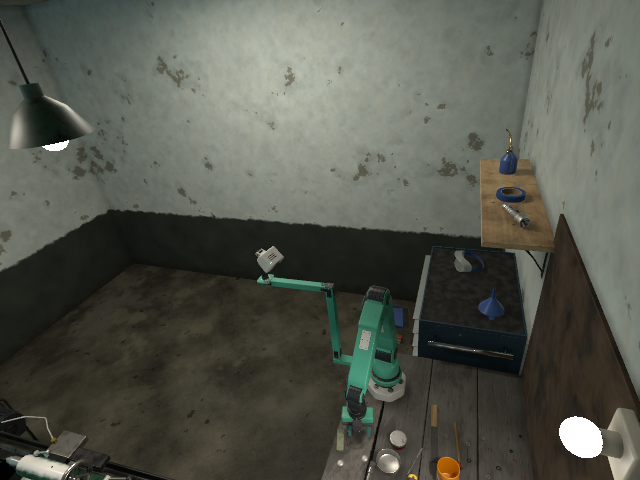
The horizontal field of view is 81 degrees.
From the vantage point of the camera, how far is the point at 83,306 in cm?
381.0

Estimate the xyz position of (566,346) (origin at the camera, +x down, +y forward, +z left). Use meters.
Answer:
(0.302, 1.069, -0.699)

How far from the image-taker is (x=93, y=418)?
8.692 ft

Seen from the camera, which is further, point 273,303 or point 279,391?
point 273,303

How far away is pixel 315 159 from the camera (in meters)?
2.96

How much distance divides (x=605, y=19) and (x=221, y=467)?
2.69 m

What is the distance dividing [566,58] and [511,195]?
54.9 centimetres

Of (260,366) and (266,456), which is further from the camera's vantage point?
(260,366)

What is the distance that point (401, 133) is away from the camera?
2.64 meters

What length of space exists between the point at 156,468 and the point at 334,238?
80.84 inches

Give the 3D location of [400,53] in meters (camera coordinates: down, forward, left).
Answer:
(-1.181, 2.388, -0.510)

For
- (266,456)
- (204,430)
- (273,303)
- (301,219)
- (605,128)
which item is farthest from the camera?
(273,303)

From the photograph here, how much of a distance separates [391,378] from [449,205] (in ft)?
5.25

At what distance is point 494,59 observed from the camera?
88.12 inches

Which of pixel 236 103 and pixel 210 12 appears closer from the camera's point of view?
pixel 210 12

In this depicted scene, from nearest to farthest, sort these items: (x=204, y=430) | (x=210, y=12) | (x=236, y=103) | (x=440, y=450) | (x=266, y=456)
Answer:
(x=440, y=450) < (x=266, y=456) < (x=204, y=430) < (x=210, y=12) < (x=236, y=103)

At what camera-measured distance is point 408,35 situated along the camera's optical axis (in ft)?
7.62

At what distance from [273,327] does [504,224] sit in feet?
7.45

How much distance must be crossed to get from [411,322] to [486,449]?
173.7 cm

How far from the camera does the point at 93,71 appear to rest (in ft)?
10.64

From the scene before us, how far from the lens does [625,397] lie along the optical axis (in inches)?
27.54

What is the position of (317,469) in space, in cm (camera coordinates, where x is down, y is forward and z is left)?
(133.2, 218.9, 1.5)

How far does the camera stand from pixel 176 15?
2.75m
